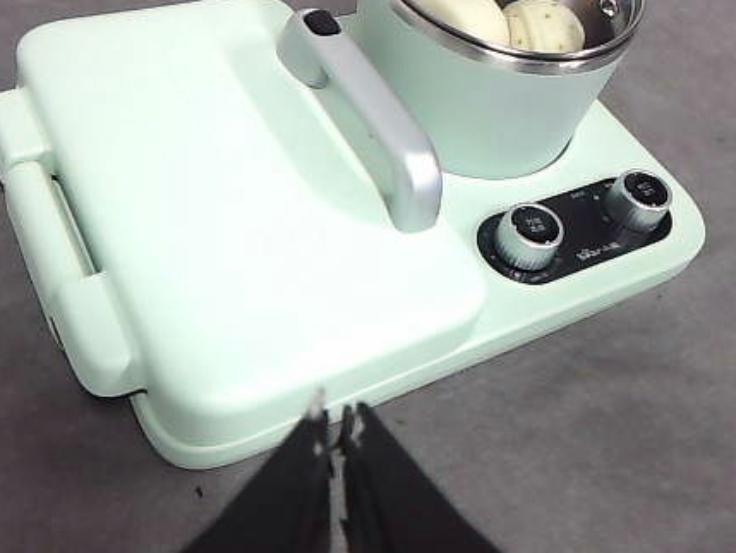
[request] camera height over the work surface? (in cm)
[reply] 37.3 cm.
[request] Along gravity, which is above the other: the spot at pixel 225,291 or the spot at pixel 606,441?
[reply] The spot at pixel 225,291.
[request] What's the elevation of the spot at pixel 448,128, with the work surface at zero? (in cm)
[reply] 8.7 cm.
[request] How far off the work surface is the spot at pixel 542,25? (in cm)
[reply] 13.9 cm.
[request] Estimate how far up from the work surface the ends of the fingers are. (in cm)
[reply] 26.0 cm.
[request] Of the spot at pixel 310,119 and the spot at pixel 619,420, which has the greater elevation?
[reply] The spot at pixel 310,119.
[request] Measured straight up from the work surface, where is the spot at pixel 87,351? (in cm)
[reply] 7.8 cm.
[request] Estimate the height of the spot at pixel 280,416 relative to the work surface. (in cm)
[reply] 6.9 cm.
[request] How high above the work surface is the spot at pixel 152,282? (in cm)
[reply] 9.0 cm.
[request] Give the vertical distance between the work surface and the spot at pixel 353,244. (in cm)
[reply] 9.3 cm.
